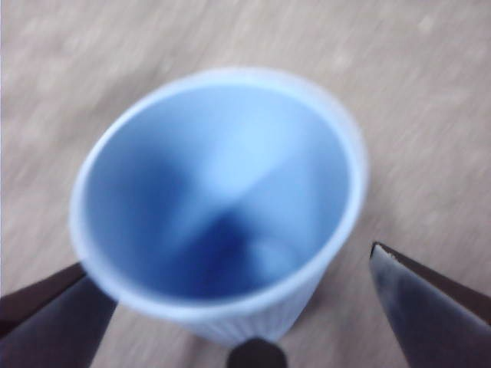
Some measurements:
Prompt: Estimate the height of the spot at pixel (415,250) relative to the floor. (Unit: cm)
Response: Its height is 0.0 centimetres.

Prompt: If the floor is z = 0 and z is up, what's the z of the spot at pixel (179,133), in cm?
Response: It's 9.2 centimetres up.

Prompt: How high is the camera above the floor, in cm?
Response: It's 18.4 centimetres up.

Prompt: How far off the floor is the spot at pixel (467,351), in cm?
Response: It's 10.4 centimetres up.

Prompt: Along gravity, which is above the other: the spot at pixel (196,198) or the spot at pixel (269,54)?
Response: The spot at pixel (196,198) is higher.

